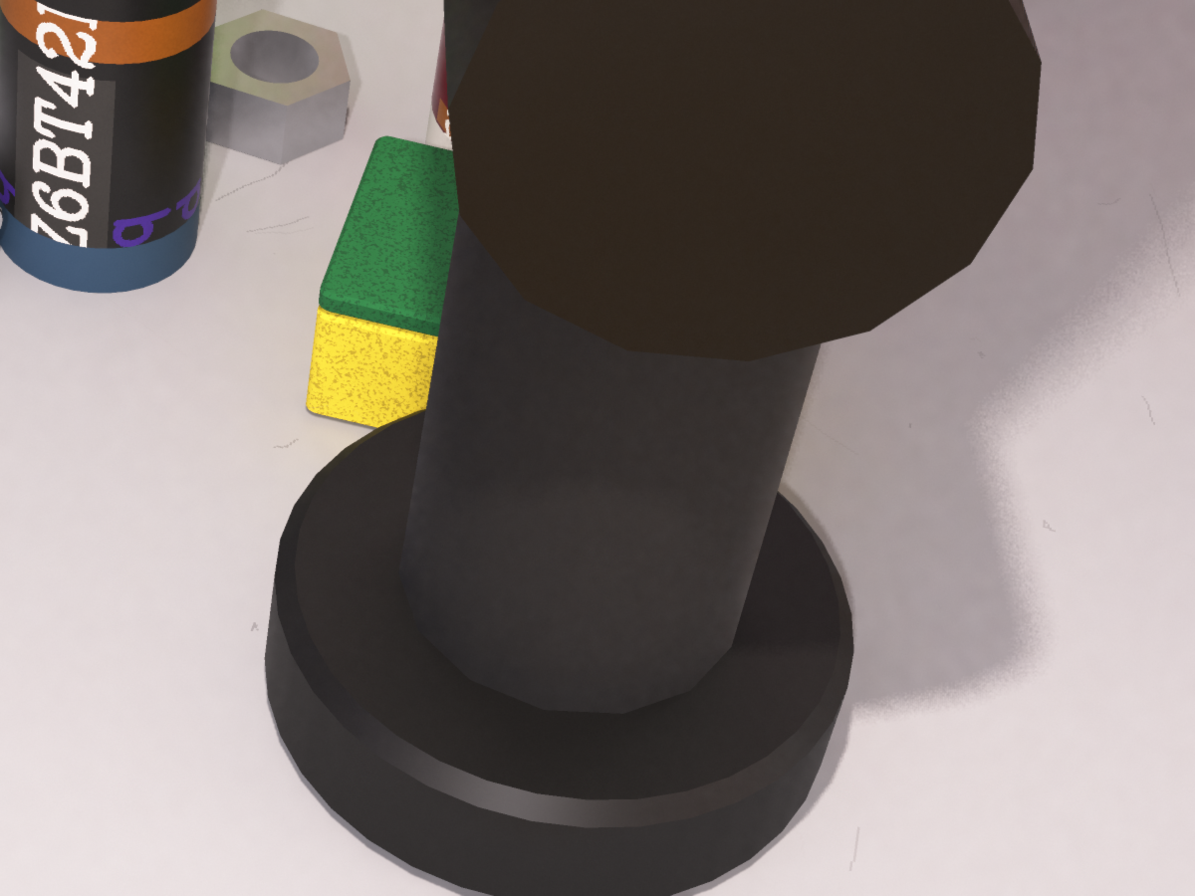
Relative to the camera, the spot at pixel (481, 573) sits at a depth of 0.550 m.
The photo places the nut at (276, 87) at a depth of 0.732 m.
Along the camera's viewing axis, the spot at pixel (809, 434) is 0.696 m out.
The segment joining the spot at pixel (784, 505) and the nut at (276, 87) has a length of 0.202 m.
The distance of the spot at pixel (1059, 414) from the spot at pixel (182, 375) is about 0.231 m.
Measured from the camera, the spot at pixel (182, 375) is 0.674 m away.
The distance from the camera to the spot at pixel (1021, 635) is 0.656 m.
The photo places the spot at pixel (1059, 414) at a depth of 0.719 m.
